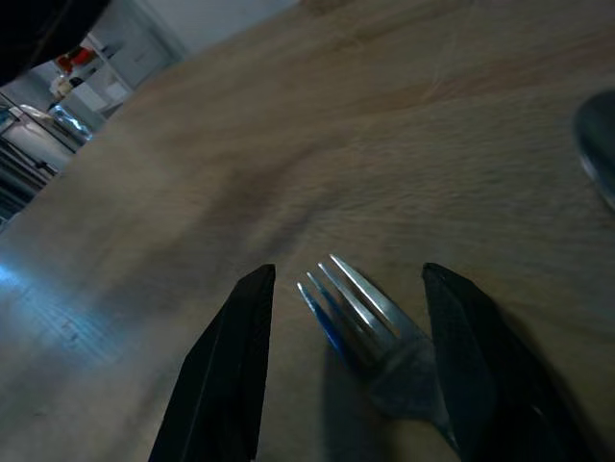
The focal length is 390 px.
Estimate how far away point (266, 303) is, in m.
0.094
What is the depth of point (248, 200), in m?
0.218
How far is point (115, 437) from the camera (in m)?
0.157
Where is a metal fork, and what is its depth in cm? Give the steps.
Location: (379, 342)
Opposite edges: (358, 377), (422, 332)
Apparent span = sqrt((422 - 358)^2 + (377 - 332)^2) = 78 px
True span: about 2.2 cm
Depth = focal length * true span / apparent span = 390 * 2.2 / 78 = 11.0 cm
